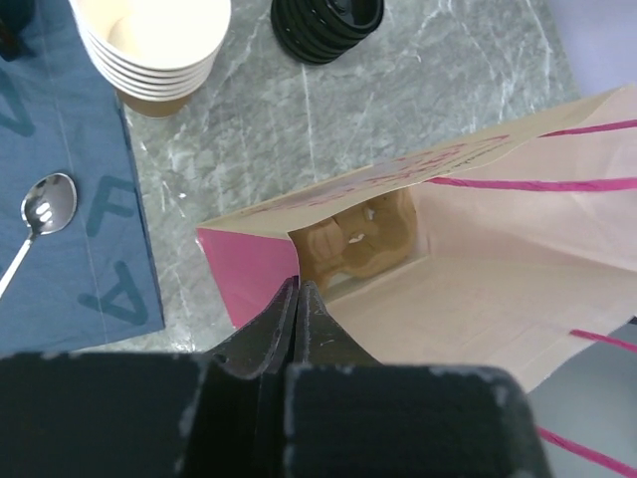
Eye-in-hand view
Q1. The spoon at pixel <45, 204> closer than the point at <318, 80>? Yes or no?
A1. yes

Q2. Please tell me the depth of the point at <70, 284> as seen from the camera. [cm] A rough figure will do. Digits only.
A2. 34

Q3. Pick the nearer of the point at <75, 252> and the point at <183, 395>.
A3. point at <183, 395>

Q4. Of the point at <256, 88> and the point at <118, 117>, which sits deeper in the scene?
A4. point at <256, 88>

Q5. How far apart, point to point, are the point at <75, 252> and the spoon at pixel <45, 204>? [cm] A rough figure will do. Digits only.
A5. 5

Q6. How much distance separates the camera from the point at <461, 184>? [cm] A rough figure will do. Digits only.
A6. 34

